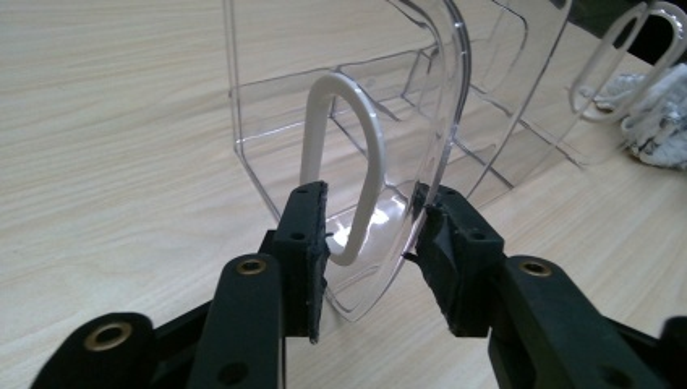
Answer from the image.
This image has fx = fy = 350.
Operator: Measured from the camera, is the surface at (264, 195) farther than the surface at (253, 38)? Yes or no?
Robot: No.
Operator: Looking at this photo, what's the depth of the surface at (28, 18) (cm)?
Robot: 28.4 cm.
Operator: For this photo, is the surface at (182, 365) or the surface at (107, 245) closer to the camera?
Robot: The surface at (182, 365).
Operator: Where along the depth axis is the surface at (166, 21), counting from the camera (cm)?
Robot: 31.7 cm.
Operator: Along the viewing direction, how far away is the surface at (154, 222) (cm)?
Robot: 18.8 cm.
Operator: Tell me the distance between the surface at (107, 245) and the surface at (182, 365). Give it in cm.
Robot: 14.7 cm.
